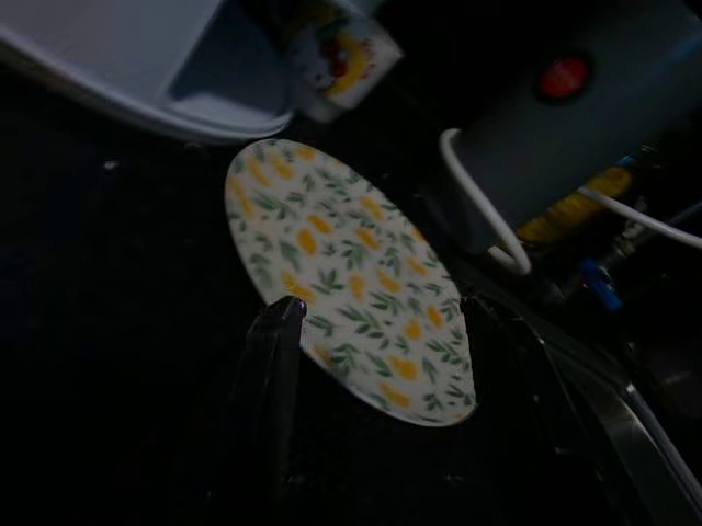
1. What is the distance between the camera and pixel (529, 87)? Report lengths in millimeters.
approximately 379 mm
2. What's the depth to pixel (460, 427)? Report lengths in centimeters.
approximately 24.9 cm
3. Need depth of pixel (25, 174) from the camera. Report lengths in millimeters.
approximately 156 mm
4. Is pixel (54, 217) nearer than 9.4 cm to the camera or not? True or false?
false
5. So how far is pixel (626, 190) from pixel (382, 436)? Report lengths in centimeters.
approximately 45.9 cm
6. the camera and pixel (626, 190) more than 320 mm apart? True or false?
true
